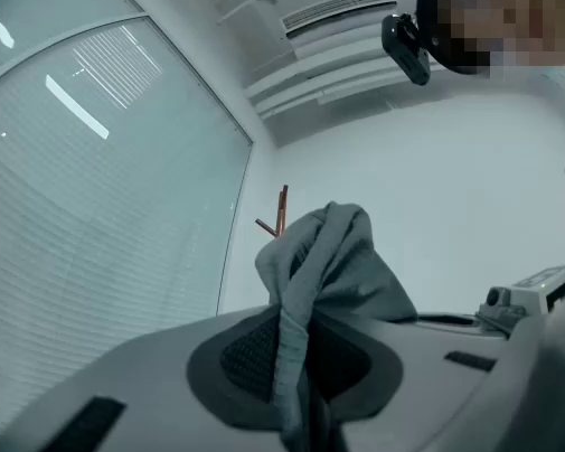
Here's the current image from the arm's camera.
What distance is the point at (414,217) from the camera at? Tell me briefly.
Approximately 0.608 m.
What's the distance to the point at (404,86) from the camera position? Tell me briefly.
About 1.001 m.
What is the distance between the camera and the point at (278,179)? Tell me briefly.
About 1.162 m.
